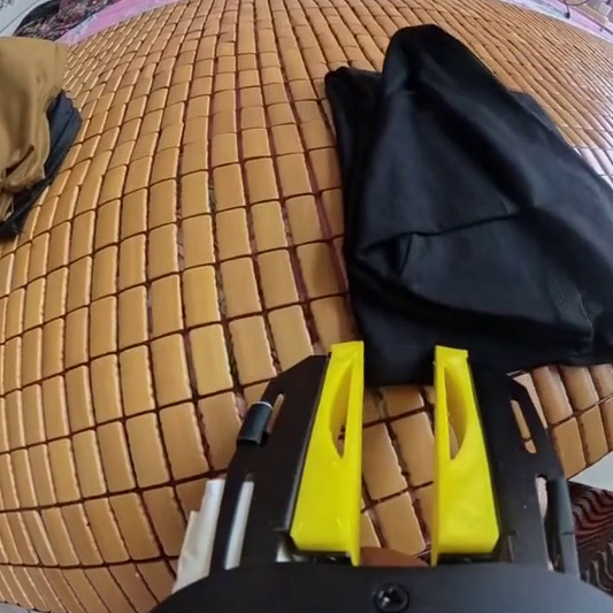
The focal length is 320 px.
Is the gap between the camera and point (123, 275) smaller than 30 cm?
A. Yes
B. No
A.
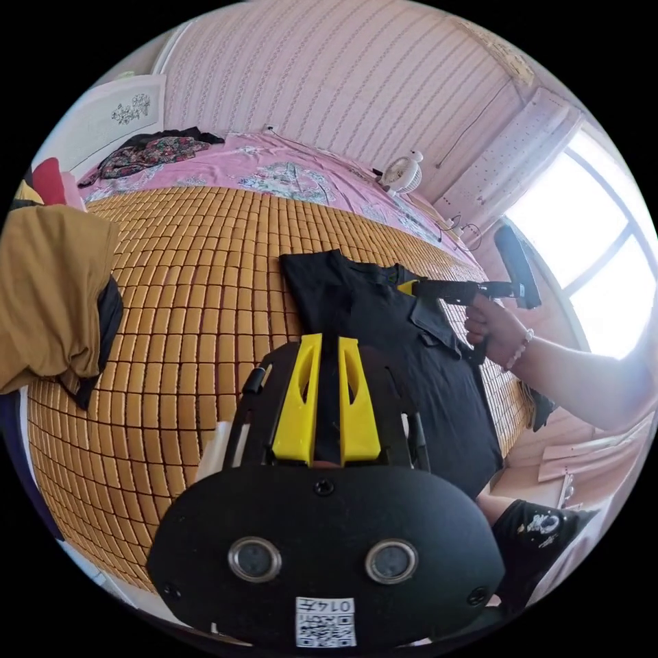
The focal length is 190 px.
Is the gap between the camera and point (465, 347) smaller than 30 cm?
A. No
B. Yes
A.
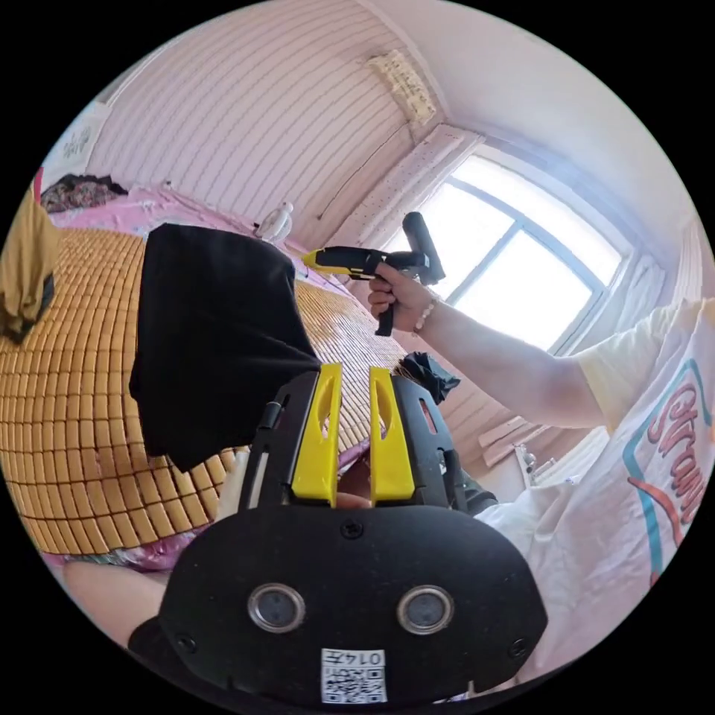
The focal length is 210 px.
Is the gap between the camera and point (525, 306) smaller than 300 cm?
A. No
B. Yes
B.
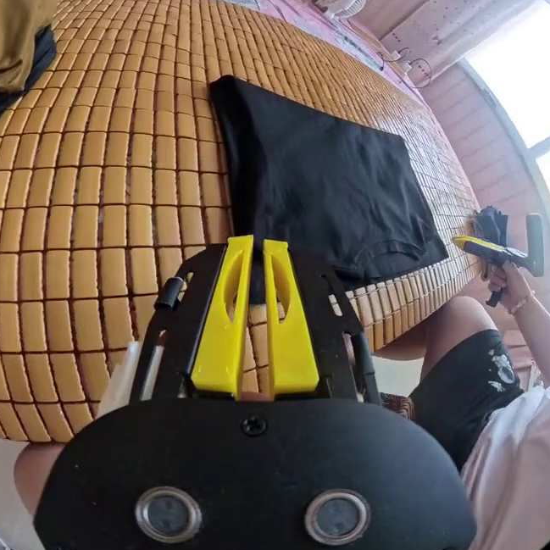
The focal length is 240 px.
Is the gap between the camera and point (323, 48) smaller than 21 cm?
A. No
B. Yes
A.
